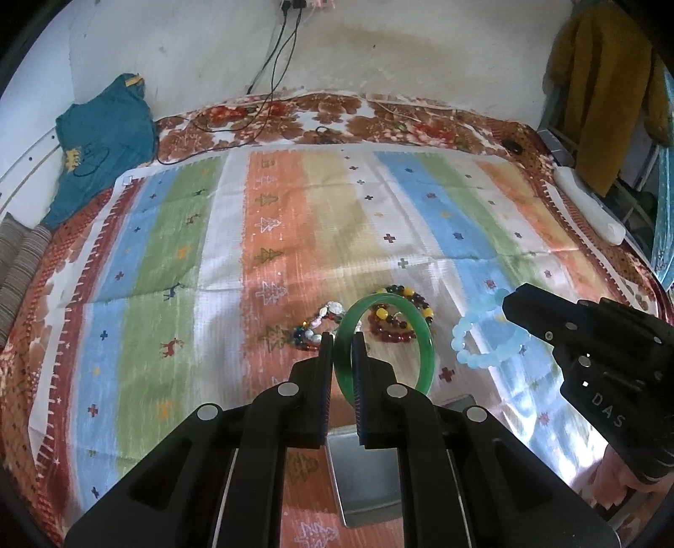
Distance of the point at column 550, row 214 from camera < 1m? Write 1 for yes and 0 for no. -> 1
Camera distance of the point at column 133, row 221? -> I'd estimate 0.396m.
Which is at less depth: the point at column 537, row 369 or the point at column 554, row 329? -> That would be the point at column 554, row 329.
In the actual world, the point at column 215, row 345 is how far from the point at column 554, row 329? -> approx 0.319m
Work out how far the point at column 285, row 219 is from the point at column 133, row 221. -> About 0.336m apart.
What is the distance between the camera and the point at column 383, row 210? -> Depth: 0.457m.
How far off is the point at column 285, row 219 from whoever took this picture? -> 0.421m or so.
